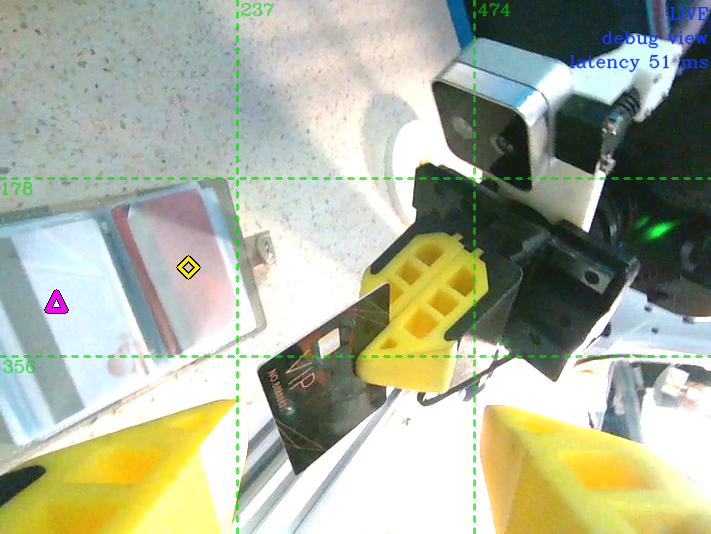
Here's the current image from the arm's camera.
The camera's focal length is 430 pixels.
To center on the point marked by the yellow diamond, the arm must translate left.
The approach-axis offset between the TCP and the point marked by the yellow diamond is 6.0 inches.
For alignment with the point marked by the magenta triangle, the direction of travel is left.
